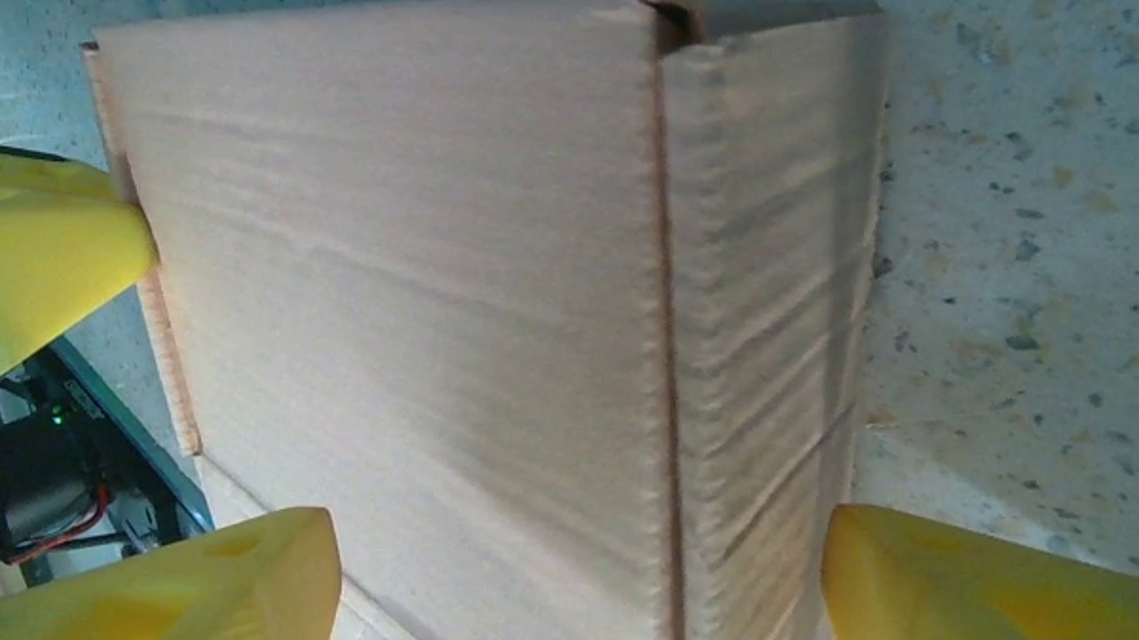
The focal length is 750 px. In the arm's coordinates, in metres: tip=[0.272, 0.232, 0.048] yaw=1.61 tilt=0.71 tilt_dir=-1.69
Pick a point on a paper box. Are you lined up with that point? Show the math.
Paper box: pixel (509, 289)
Spot straight below the gripper: (579, 543)
Offset right in the picture ≈ -0.009 m
Offset up in the picture ≈ 0.033 m
Picture right, in the arm's axes = (cos(yaw), sin(yaw)) = (cos(1.61), sin(1.61)) = (-0.039, 0.999)
Picture up, in the arm's axes = (-sin(yaw), cos(yaw)) = (-0.999, -0.039)
Move = offset right · picture right + offset up · picture up = -0.009 · (-0.039, 0.999) + 0.033 · (-0.999, -0.039) = (-0.033, -0.010) m
New position = tip + move = (0.272, 0.232) + (-0.033, -0.010) = (0.239, 0.222) m
Distance to move = √((-0.033)² + (-0.010)²) = 0.034 m
Lined up (within 0.02 m)? 0.034 ≥ 0.02, so no
